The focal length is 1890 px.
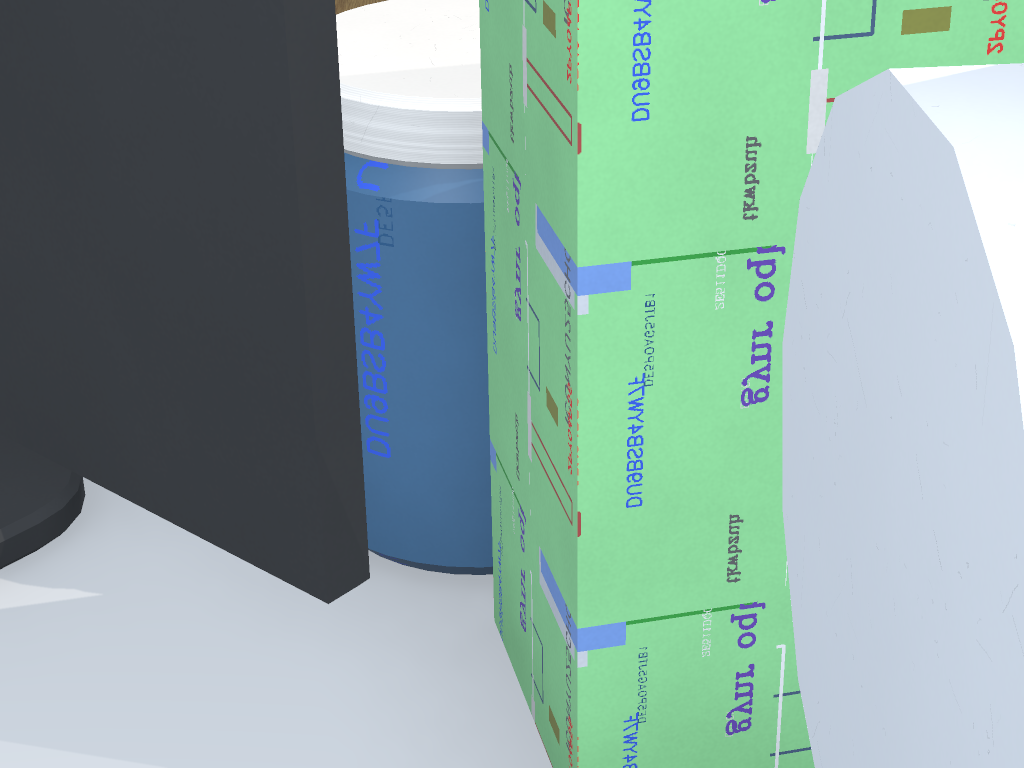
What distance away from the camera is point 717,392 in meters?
0.312

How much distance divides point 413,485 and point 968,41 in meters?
0.166

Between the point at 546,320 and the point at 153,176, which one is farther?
the point at 546,320

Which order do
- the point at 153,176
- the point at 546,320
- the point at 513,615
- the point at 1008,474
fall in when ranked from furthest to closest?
1. the point at 513,615
2. the point at 546,320
3. the point at 153,176
4. the point at 1008,474

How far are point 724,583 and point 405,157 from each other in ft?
0.361

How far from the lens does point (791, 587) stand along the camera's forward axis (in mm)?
256

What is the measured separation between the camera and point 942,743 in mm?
187

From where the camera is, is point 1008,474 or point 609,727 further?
point 609,727

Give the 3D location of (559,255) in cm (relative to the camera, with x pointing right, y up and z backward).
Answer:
(0.8, 2.1, -30.7)

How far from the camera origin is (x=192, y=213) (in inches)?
9.49

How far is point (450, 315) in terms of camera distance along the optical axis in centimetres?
38.9

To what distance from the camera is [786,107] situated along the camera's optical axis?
29.1 centimetres

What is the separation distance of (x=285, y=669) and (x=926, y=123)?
0.245 m

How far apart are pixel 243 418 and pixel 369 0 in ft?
11.244

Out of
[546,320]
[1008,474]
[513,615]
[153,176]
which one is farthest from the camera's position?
[513,615]

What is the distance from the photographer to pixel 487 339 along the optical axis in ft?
1.235

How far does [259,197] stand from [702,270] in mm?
93

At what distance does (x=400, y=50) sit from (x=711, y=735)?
15.7cm

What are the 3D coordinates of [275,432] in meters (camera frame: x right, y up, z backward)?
(-0.031, -0.006, -0.247)

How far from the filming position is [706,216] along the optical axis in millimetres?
297

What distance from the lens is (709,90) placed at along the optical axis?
287 millimetres

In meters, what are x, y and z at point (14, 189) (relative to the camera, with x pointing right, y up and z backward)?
(-0.070, 0.027, -0.267)
